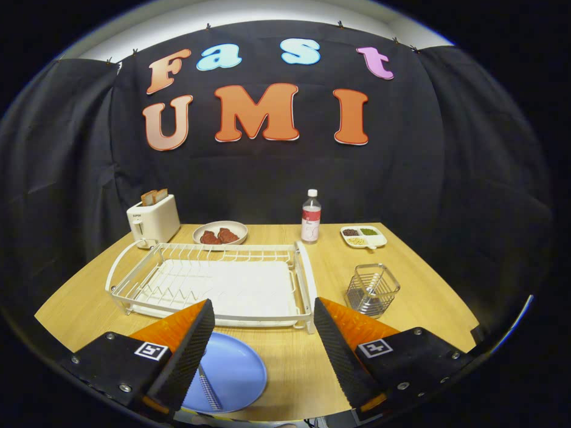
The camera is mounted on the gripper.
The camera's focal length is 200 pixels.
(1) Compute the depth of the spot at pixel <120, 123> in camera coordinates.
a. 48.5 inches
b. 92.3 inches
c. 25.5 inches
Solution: c.
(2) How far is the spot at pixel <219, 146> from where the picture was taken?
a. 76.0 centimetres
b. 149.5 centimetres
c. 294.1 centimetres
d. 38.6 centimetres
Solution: a.
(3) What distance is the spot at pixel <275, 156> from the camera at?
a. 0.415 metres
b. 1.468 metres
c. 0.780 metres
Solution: c.
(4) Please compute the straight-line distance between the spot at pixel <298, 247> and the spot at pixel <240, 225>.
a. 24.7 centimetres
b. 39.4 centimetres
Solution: b.
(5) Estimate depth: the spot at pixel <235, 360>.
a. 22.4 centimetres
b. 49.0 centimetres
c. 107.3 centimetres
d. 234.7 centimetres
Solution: a.
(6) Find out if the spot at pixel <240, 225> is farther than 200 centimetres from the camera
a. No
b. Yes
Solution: a.
